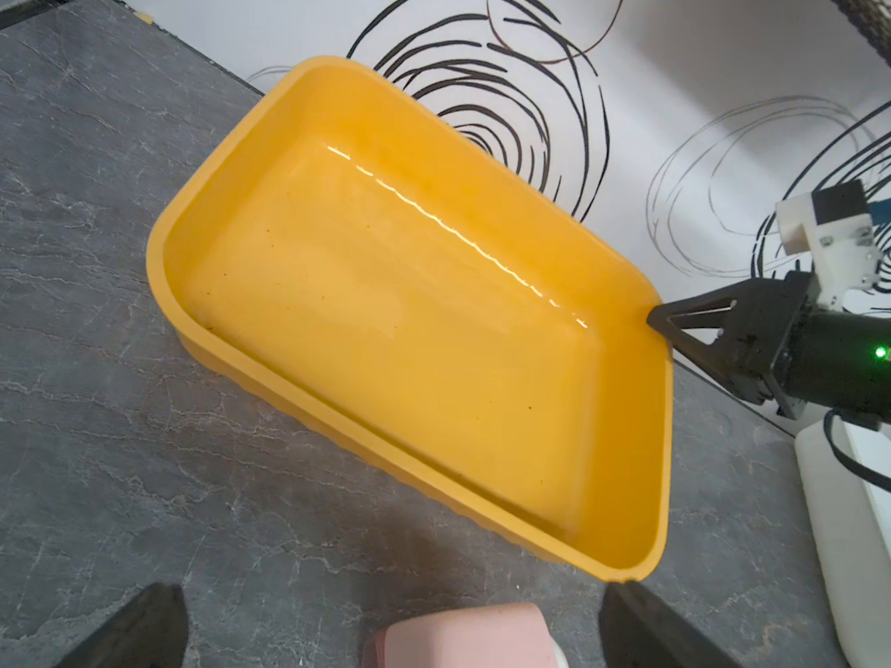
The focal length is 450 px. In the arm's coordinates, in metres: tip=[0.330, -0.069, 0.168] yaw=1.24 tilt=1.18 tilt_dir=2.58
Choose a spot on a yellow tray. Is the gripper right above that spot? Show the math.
Yellow tray: pixel (377, 330)
Spot straight below the gripper: (223, 661)
Error right in the picture ≈ 0.061 m
Error up in the picture ≈ 0.187 m
Picture right, in the arm's axes = (cos(yaw), sin(yaw)) = (cos(1.24), sin(1.24)) = (0.325, 0.946)
Picture up, in the arm's axes = (-sin(yaw), cos(yaw)) = (-0.946, 0.325)
Move = error right * picture right + error up * picture up = 0.061 * (0.325, 0.946) + 0.187 * (-0.946, 0.325) = (-0.157, 0.118) m
Goal = tip + move = (0.330, -0.069) + (-0.157, 0.118) = (0.173, 0.049) m
Length of the move = sqrt((-0.157)^2 + 0.118^2) = 0.196 m
Lined up (within 0.02 m)? 0.196 >= 0.02, so no
